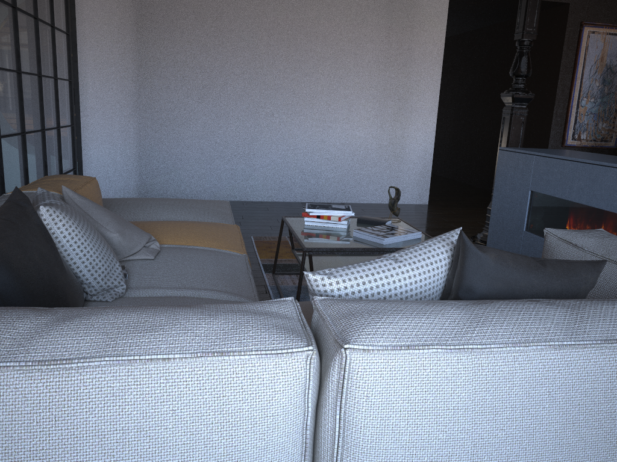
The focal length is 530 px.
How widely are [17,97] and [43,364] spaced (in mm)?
2965

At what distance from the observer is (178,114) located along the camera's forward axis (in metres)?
5.74

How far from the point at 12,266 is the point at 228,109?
184 inches

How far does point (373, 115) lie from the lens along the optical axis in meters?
6.13

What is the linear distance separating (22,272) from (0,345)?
56cm

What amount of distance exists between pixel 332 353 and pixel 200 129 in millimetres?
5156

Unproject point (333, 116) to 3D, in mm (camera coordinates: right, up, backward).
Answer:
(283, 1339, -6050)

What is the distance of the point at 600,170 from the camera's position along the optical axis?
3.13 metres

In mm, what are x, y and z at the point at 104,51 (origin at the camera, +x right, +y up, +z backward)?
(-2087, 1876, -5467)

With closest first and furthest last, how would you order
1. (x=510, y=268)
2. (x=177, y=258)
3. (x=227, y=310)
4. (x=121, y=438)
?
1. (x=121, y=438)
2. (x=227, y=310)
3. (x=510, y=268)
4. (x=177, y=258)

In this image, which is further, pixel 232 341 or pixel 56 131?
pixel 56 131

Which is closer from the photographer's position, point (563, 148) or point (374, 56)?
point (374, 56)

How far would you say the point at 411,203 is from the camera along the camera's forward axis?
647 cm

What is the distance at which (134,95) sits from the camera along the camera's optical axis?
5614 millimetres

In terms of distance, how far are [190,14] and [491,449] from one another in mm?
5485

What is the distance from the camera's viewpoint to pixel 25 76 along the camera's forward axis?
3.43 meters

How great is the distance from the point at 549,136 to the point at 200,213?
5.01 meters

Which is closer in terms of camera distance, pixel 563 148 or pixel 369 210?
pixel 369 210

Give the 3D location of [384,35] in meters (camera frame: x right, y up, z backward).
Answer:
(0.85, 2.22, -5.94)

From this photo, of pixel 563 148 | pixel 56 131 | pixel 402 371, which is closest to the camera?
pixel 402 371

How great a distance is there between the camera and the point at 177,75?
565 cm

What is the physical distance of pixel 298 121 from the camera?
5.99m

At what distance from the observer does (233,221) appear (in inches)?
133
